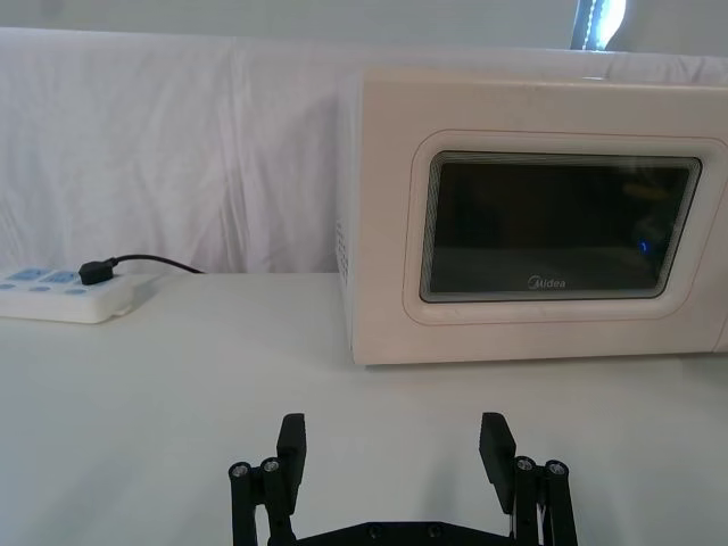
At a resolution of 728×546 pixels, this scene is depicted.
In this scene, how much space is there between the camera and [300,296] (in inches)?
22.13

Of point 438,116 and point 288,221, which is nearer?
point 438,116

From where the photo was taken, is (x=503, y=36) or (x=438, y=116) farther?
(x=503, y=36)

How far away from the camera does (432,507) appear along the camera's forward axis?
0.271 metres

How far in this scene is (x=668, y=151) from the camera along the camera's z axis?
0.348m

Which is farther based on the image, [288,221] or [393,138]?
[288,221]

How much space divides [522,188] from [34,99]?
0.627 m

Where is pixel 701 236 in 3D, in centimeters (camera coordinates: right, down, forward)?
(28.6, -3.1, 38.2)

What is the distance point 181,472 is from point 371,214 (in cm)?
21.9

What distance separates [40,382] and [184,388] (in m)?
0.125

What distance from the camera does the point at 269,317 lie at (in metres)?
0.506

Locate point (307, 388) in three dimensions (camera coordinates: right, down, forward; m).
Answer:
(-0.051, 0.099, 0.382)

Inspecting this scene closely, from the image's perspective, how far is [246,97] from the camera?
1.995 ft

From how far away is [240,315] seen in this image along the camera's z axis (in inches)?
19.99

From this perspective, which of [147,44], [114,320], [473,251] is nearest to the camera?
[473,251]

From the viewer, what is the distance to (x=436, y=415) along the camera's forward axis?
350 millimetres

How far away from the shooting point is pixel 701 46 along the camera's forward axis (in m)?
0.842

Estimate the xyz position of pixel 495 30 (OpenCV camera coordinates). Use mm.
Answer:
(235, -444, 822)

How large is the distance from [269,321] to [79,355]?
182 millimetres

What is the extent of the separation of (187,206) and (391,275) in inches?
16.50

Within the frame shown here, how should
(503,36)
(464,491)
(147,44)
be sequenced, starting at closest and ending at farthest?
(464,491)
(147,44)
(503,36)

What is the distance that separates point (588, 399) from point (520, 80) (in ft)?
0.853

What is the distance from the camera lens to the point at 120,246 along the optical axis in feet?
2.187
